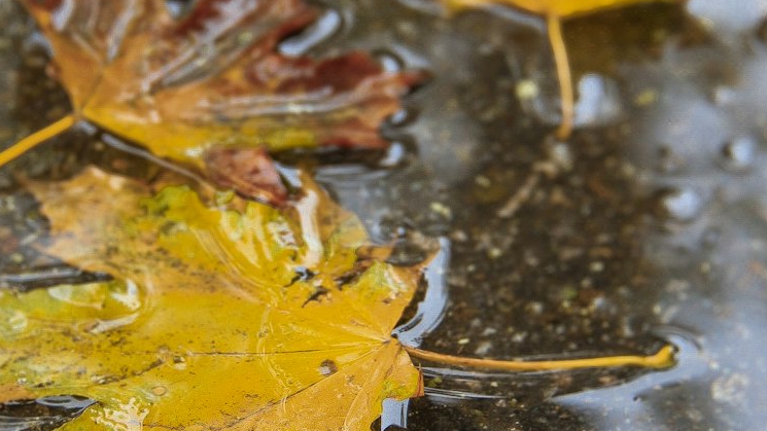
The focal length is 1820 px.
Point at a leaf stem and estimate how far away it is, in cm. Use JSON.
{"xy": [550, 365], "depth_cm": 40.5}
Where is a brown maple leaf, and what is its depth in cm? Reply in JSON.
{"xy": [195, 69], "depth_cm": 43.9}
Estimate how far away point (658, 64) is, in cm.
46.4
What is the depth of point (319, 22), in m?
0.47
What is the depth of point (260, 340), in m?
0.38
